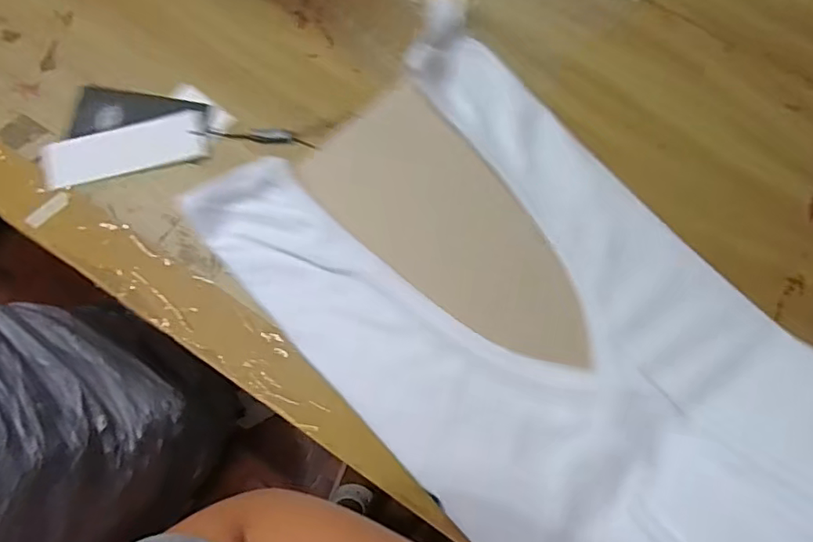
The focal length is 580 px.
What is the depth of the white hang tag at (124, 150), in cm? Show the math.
Endpoints: (41, 170), (206, 132)
Physical size ≈ 13.0 cm
Apparent size = √((206 − 41)² + (170 − 132)²) = 169 px
Depth = focal length × physical size / apparent size = 580 × 13.0 / 169 = 44.6 cm
